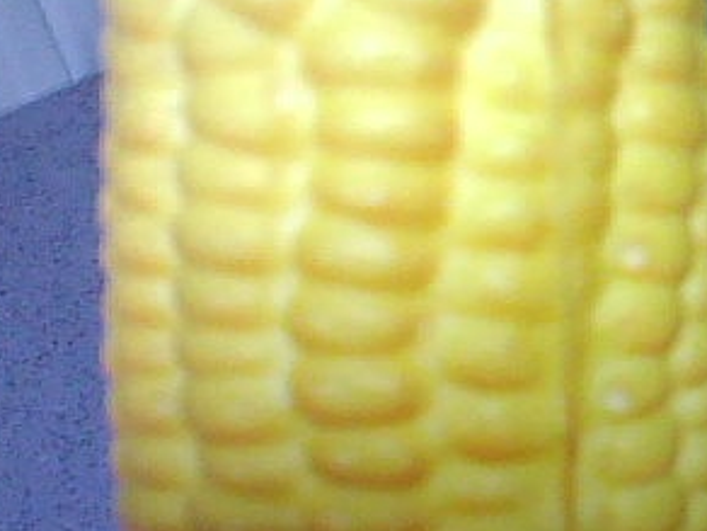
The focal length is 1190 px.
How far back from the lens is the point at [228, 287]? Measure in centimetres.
approx. 7.7 centimetres
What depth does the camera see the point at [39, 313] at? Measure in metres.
approx. 0.539 metres
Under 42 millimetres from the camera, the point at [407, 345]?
no
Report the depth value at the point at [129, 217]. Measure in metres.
approx. 0.081 metres
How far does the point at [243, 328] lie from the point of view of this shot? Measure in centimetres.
approx. 7.7 centimetres
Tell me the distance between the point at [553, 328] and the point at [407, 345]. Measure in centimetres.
approx. 1.0 centimetres
